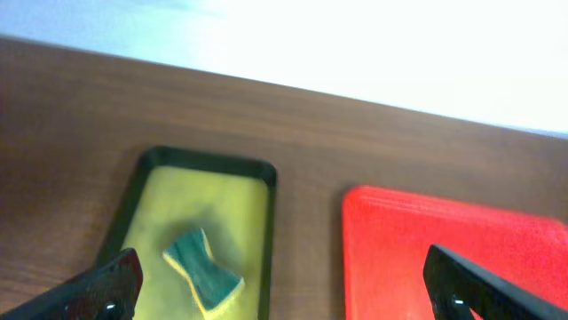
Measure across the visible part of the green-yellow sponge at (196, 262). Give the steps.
True size ~ 9.1 cm
Edges: (177, 239), (227, 300)
Size in pixels = sqrt((227 - 177)**2 + (300 - 239)**2) = 79 px
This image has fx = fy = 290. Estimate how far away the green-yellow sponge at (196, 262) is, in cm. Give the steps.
Distance from the camera = focal length * true size / size in pixels = 290 * 9.1 / 79 = 33.4 cm
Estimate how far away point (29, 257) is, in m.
0.329
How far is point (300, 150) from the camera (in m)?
0.507
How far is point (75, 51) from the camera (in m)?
0.571
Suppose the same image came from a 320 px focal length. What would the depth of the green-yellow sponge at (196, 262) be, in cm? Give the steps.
Distance from the camera = focal length * true size / size in pixels = 320 * 9.1 / 79 = 36.9 cm
